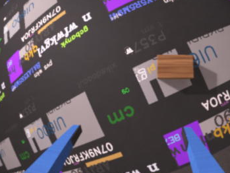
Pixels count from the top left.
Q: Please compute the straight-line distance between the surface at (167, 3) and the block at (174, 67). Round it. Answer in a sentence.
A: The segment joining the surface at (167, 3) and the block at (174, 67) has a length of 14 cm.
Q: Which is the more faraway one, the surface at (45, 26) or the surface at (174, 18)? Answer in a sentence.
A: Given the surface at (45, 26) and the surface at (174, 18), the farther one from the lens is the surface at (45, 26).
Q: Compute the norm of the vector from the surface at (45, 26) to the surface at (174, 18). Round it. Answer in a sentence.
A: Going straight from the surface at (45, 26) to the surface at (174, 18) covers 30 cm.
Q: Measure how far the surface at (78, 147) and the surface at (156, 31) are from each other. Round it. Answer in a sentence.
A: Taking depth into account, the surface at (78, 147) and the surface at (156, 31) are 28 cm apart.
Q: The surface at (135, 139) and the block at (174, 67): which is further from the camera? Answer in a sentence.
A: Of the surface at (135, 139) and the block at (174, 67), the one farther from the camera is the surface at (135, 139).
